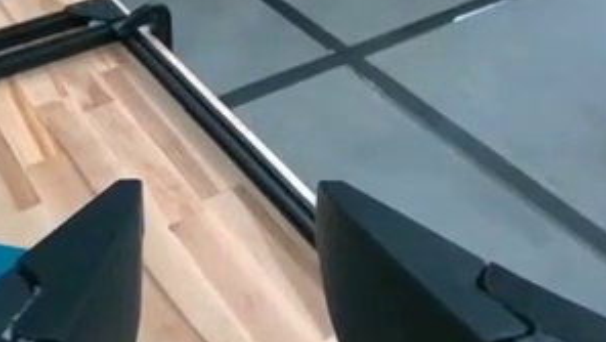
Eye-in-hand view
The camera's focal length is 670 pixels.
(1) quick q: the spot at column 361, row 9 under 1 meter from the cam?
A: No B: Yes
Solution: A
(2) What's the camera's distance to the spot at column 240, row 76?
A: 2.20 meters B: 1.04 meters C: 4.66 meters D: 9.89 meters
Solution: A
(3) Judging by depth only, is the spot at column 357, row 134 nearer to the viewer than the spot at column 500, row 19?
A: Yes B: No
Solution: A
(4) Does the spot at column 220, row 273 or the spot at column 604, row 132 sit farther from the camera?
A: the spot at column 220, row 273 B: the spot at column 604, row 132
Solution: B
(5) Distance of the spot at column 408, row 115 from the lens?
A: 3.73 meters B: 2.15 meters
Solution: B
